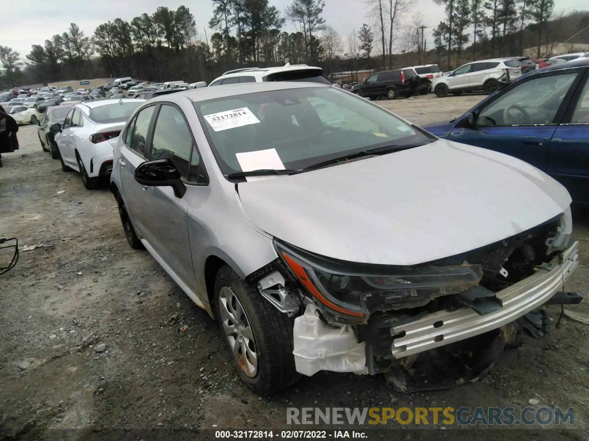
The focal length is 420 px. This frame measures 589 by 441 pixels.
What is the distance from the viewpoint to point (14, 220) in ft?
22.2

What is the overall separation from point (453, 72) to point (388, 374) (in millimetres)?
24109

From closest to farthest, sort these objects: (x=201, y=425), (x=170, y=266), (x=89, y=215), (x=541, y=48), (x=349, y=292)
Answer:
(x=349, y=292)
(x=201, y=425)
(x=170, y=266)
(x=89, y=215)
(x=541, y=48)

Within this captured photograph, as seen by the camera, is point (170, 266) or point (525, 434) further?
point (170, 266)

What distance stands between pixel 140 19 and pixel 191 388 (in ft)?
299

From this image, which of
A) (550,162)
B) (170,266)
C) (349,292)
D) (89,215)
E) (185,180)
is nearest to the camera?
(349,292)

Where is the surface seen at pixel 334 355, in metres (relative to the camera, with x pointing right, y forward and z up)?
(0.18, 1.88, -0.60)

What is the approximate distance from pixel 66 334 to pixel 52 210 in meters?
4.53

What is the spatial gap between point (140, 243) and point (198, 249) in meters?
2.56

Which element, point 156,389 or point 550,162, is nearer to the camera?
point 156,389

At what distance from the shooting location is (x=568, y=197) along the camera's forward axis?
2.46 metres

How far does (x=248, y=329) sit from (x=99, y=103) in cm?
776

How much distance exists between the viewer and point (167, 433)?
2.28 m

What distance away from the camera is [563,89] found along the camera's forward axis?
13.4 feet

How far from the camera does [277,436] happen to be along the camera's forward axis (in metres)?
2.20

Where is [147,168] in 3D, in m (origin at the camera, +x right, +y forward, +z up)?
(-0.94, 2.72, 0.34)

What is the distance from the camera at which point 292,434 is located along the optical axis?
2.21 m

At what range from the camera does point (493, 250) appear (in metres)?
1.97

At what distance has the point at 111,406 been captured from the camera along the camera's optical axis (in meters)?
2.52

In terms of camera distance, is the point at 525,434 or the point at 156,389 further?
the point at 156,389

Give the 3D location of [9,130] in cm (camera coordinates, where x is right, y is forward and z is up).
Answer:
(-536, 800, 170)

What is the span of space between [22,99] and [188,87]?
38590 mm

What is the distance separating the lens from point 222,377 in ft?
8.72
